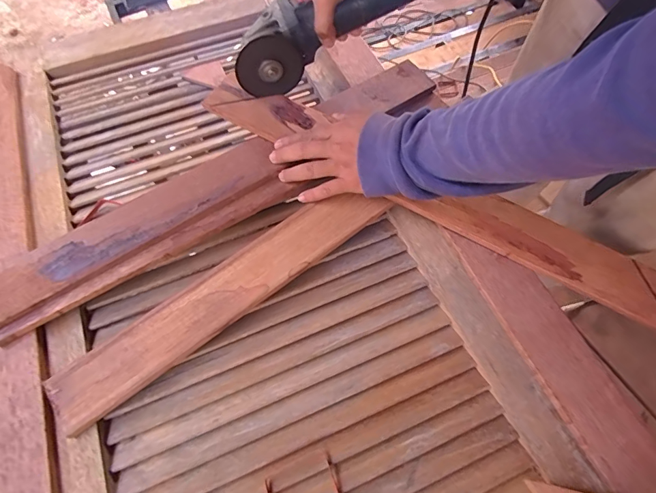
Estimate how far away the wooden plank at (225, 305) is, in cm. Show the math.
Endpoints: (57, 420), (364, 197)
Real size ≈ 42.2 cm
Size in the image = √((364 - 57)² + (420 - 197)²) = 379 px
Focal length ≈ 400 px
Distance from the camera = focal length · real size / size in the image = 400 · 42.2 / 379 = 44.5 cm
